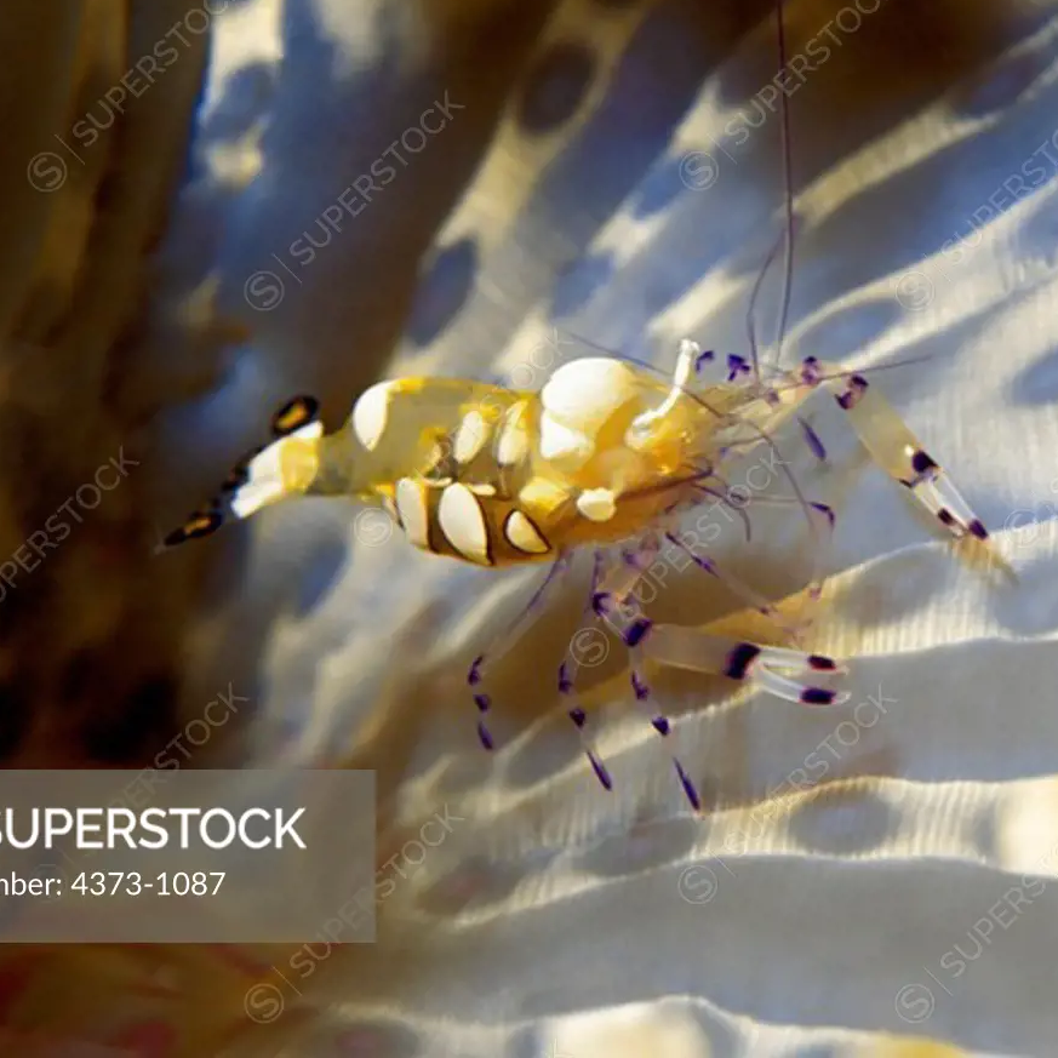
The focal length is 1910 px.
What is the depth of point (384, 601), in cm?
6.1
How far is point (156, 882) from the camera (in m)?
0.057
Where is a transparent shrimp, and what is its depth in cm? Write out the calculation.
Location: (604, 485)
Edges: (224, 485), (958, 491)
Size in the image = sqrt((958 - 224)^2 + (491 - 485)^2) = 734 px
Actual size: about 2.2 cm
Depth = focal length * actual size / size in the image = 1910 * 2.2 / 734 = 5.7 cm
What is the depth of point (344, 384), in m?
0.063
